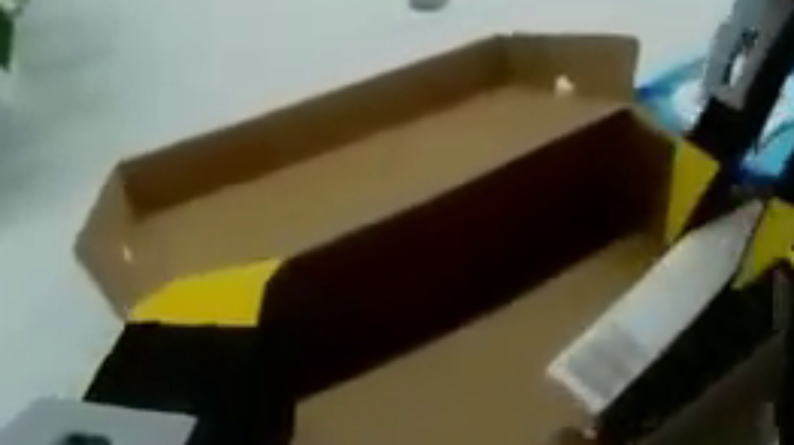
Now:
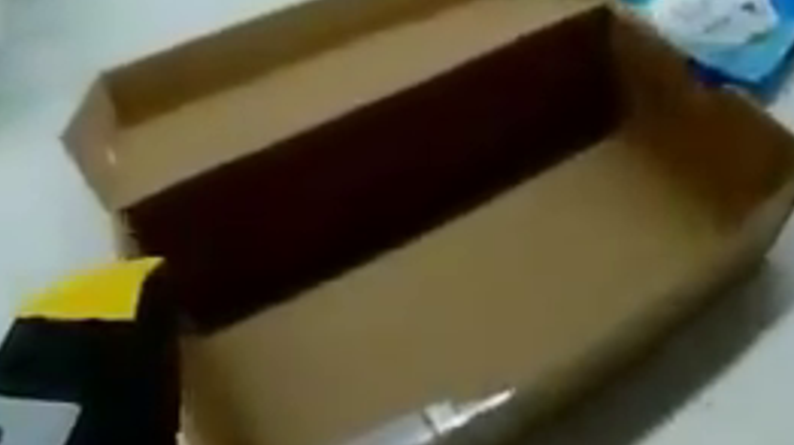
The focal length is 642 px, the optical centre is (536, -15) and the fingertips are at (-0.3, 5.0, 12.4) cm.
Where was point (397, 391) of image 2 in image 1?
out of view
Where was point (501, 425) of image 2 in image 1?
out of view
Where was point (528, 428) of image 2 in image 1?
out of view
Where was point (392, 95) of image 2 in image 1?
[407, 210]
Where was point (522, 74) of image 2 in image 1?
[540, 181]
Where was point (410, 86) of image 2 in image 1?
[426, 200]
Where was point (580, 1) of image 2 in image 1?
[601, 104]
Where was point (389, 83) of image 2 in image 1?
[405, 196]
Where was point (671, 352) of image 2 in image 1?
out of view
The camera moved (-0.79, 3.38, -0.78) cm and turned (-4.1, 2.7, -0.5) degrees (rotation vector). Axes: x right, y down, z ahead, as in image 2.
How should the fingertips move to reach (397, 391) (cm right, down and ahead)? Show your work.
Same point in image 1: out of view, so can't triangulate
Depth by eye ≈ 25.3 cm
Right of the camera ≈ -6.5 cm
Down from the camera ≈ 19.1 cm
From the fingertips = (right, down, depth) − fingertips = (-6.5, 19.1, 25.3) − (-0.3, 5.0, 12.4) = (-6.2, 14.1, 12.9) cm
Between the fingers? no
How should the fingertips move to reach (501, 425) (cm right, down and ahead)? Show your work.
Same point in image 1: out of view, so can't triangulate
Depth by eye ≈ 20.0 cm
Right of the camera ≈ -1.3 cm
Down from the camera ≈ 16.6 cm
From the fingertips = (right, down, depth) − fingertips = (-1.3, 16.6, 20.0) − (-0.3, 5.0, 12.4) = (-1.0, 11.6, 7.6) cm
Between the fingers? no
